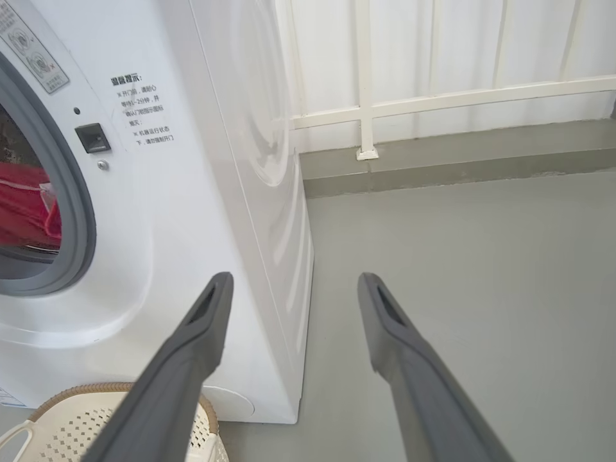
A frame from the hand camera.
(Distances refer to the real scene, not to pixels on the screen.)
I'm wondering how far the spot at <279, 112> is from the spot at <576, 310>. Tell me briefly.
Straight line: 645 millimetres.
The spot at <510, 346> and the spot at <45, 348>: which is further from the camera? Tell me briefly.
Looks like the spot at <510, 346>.
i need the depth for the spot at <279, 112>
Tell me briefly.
It's 490 millimetres away.
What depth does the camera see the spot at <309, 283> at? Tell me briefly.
The depth is 700 millimetres.
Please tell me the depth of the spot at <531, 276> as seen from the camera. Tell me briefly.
The depth is 686 millimetres.
